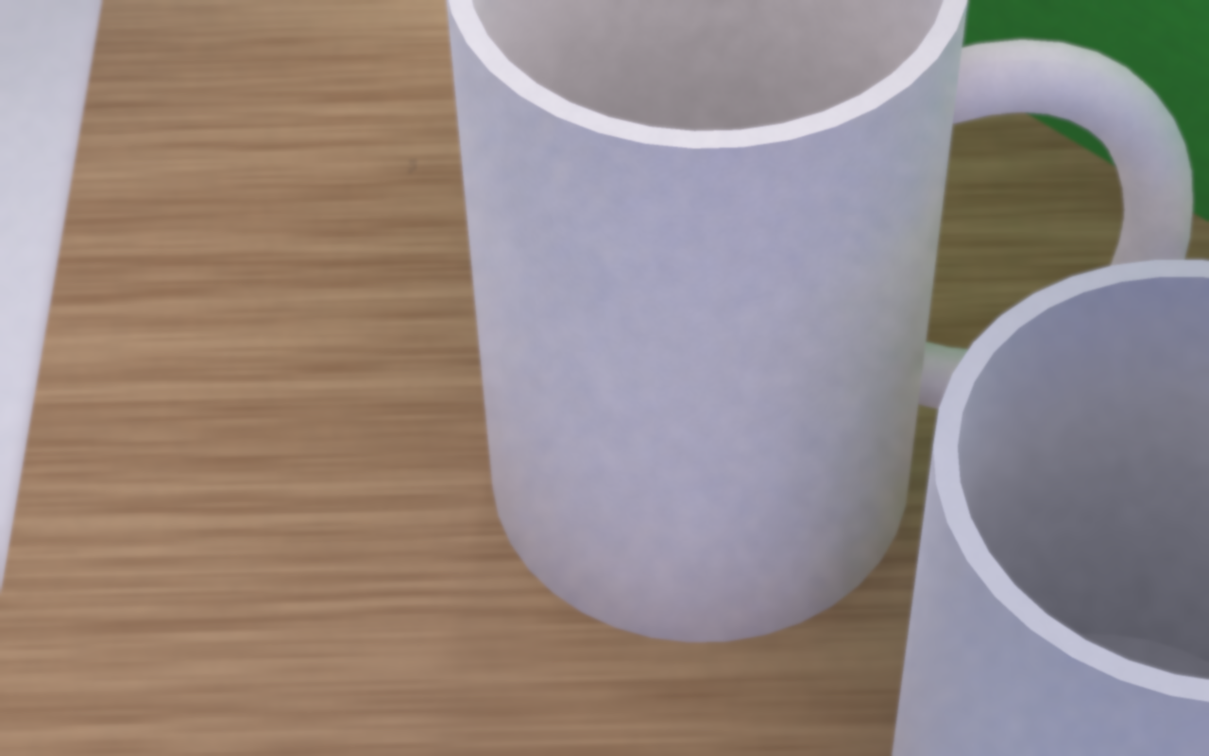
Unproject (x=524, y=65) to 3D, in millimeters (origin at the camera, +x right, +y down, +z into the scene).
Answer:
(-12, -47, 372)

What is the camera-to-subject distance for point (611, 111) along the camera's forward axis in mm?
395

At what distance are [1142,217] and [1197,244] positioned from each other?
0.095 metres

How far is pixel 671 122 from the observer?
1.314 feet

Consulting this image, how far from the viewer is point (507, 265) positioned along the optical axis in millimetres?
348

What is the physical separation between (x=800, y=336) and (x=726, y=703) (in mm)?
75

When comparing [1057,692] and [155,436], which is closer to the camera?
[1057,692]

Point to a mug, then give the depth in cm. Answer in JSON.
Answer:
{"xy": [735, 279], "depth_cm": 32.9}

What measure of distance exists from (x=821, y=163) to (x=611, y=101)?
0.272 ft

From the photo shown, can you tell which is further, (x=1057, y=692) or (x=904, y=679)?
(x=904, y=679)

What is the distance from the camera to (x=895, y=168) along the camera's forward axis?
327 mm

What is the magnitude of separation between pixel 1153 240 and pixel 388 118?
0.549 feet

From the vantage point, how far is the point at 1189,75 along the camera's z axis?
0.433 m

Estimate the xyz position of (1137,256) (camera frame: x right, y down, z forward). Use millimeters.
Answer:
(78, -18, 365)

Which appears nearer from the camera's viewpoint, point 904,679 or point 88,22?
point 904,679

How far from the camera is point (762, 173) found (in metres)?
0.314

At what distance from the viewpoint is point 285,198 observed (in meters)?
0.461

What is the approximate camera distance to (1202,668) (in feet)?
1.272
